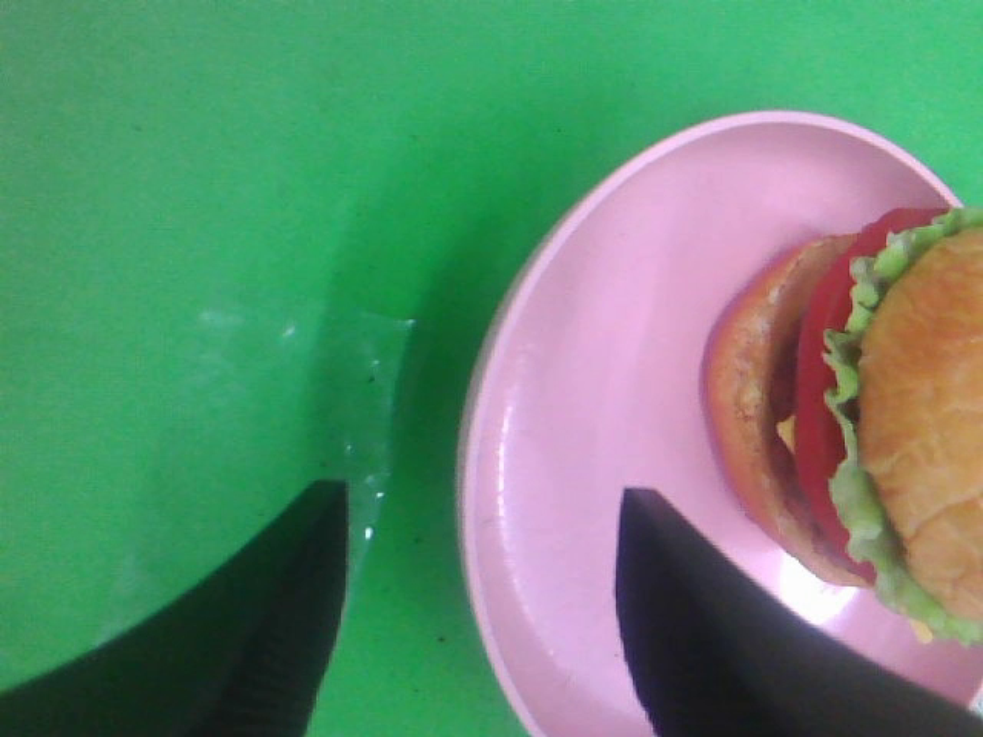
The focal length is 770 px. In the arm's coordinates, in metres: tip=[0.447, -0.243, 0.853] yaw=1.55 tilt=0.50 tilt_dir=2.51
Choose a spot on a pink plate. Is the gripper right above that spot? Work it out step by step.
Pink plate: at (599, 399)
Where the gripper would land: (382, 467)
Offset right in the image ~ 0.065 m
Offset up in the image ~ 0.018 m
Image right, in the arm's axes = (cos(yaw), sin(yaw)) = (cos(1.55), sin(1.55)) = (0.021, 1.000)
Image up, in the arm's axes = (-sin(yaw), cos(yaw)) = (-1.000, 0.021)
Move = offset right * image right + offset up * image up = 0.065 * (0.021, 1.000) + 0.018 * (-1.000, 0.021) = (-0.017, 0.065) m
Target = tip + move = (0.447, -0.243) + (-0.017, 0.065) = (0.430, -0.178) m
Distance to move = sqrt((-0.017)**2 + 0.065**2) = 0.067 m
Lined up (within 0.02 m)? 0.067 >= 0.02, so no
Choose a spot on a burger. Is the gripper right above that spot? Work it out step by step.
Burger: at (876, 446)
Where the gripper would land: (382, 467)
Offset right in the image ~ 0.113 m
Offset up in the image ~ 0.008 m
Image right, in the arm's axes = (cos(yaw), sin(yaw)) = (cos(1.55), sin(1.55)) = (0.021, 1.000)
Image up, in the arm's axes = (-sin(yaw), cos(yaw)) = (-1.000, 0.021)
Move = offset right * image right + offset up * image up = 0.113 * (0.021, 1.000) + 0.008 * (-1.000, 0.021) = (-0.006, 0.113) m
Target = tip + move = (0.447, -0.243) + (-0.006, 0.113) = (0.441, -0.130) m
Distance to move = sqrt((-0.006)**2 + 0.113**2) = 0.113 m
Lined up (within 0.02 m)? 0.113 >= 0.02, so no
